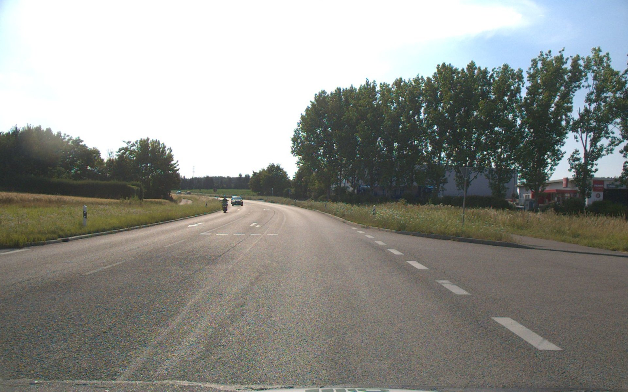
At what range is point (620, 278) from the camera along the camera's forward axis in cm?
1066

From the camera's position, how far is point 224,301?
7.93 meters

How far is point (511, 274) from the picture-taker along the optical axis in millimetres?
10963

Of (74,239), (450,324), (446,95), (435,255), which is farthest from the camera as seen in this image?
(446,95)

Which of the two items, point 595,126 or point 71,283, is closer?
point 71,283

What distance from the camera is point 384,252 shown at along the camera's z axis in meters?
14.9

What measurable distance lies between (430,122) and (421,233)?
5423 centimetres

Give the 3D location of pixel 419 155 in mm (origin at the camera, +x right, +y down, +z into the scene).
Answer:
(14434, -5067, 75748)

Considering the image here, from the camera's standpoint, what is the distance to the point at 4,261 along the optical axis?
41.5 feet

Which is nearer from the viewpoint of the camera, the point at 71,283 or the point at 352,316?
the point at 352,316

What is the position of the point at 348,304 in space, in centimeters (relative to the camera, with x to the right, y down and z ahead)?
(42, 156, 773)

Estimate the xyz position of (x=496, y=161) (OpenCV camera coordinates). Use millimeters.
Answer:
(20251, -3386, 60355)

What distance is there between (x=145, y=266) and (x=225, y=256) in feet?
8.18

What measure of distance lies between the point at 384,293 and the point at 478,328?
2.48 metres

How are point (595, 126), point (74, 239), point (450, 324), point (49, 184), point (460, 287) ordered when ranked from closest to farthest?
point (450, 324) → point (460, 287) → point (74, 239) → point (595, 126) → point (49, 184)

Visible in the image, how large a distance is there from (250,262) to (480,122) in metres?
54.2

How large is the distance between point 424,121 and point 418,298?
73854 mm

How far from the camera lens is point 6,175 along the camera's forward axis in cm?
6016

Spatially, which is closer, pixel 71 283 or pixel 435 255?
pixel 71 283

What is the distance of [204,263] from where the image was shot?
12518mm

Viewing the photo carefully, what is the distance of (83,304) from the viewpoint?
7.58 metres

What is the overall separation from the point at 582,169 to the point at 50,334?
184 feet

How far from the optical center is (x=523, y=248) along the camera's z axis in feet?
56.5
